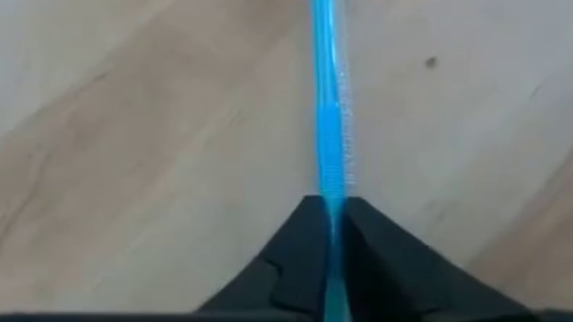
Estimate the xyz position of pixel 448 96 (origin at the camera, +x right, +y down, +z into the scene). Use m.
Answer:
(0.042, -0.017, 0.120)

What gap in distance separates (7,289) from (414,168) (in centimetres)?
10.2

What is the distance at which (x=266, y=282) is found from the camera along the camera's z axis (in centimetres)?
6.7

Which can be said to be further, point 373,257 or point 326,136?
point 326,136

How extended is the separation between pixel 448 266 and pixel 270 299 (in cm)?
2.8

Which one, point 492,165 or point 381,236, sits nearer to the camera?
point 381,236

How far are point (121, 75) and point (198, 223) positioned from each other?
4.6 cm

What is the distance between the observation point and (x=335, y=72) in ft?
0.405

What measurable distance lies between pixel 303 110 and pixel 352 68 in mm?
18

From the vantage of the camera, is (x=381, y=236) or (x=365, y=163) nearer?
(x=381, y=236)

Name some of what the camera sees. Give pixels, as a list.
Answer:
- clear wrapper (325, 64)

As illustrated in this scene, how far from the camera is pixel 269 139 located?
0.119 metres

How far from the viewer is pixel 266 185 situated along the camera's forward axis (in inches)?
4.57

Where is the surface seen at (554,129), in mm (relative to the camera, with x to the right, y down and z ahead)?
(68, -8, 117)

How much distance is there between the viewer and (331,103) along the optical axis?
121mm

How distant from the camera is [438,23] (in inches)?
4.97

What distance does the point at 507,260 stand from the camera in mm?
109

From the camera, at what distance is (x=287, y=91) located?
0.123 meters
